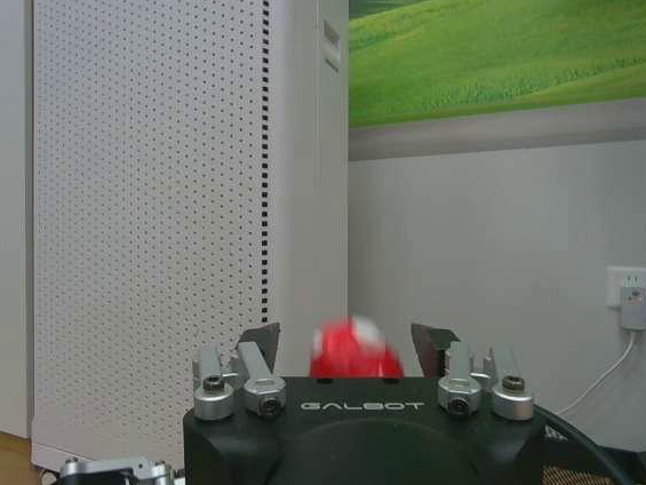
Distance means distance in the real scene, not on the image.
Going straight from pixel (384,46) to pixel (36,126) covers 784 mm.
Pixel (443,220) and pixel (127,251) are 678 mm apart.
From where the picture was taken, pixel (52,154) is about 821 mm away.
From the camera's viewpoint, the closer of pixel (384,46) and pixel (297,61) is pixel (297,61).
